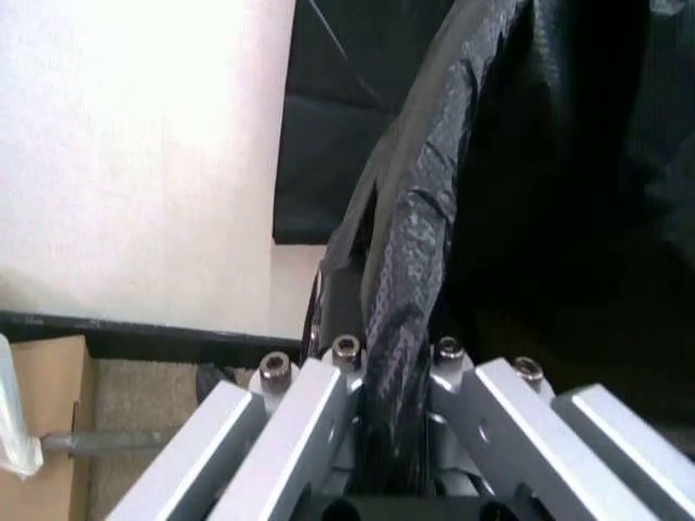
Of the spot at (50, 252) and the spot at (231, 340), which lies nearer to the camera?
spot at (50, 252)

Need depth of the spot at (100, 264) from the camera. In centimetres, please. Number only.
39.7

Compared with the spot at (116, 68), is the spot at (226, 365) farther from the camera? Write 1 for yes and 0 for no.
1

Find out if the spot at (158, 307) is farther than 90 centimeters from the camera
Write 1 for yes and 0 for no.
0

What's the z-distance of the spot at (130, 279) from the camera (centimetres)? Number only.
41.3

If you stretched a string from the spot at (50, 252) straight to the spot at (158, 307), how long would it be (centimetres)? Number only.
11.7

